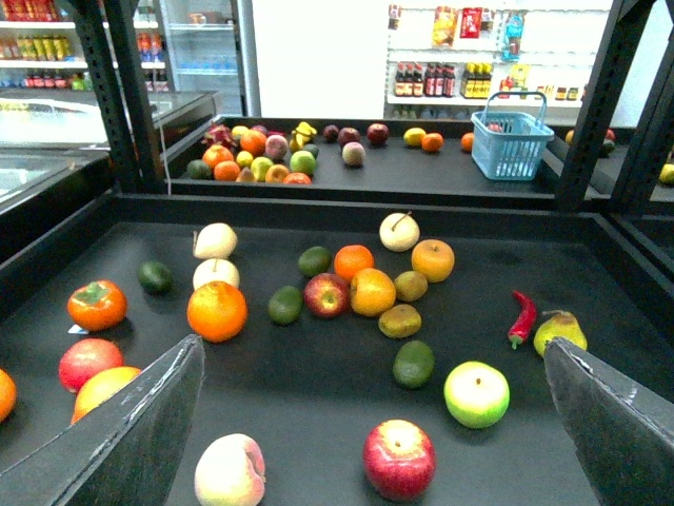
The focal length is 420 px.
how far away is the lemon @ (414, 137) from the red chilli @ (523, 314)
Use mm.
1247 mm

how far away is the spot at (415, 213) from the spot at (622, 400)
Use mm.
960 mm

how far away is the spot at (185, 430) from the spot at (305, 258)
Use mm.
769 mm

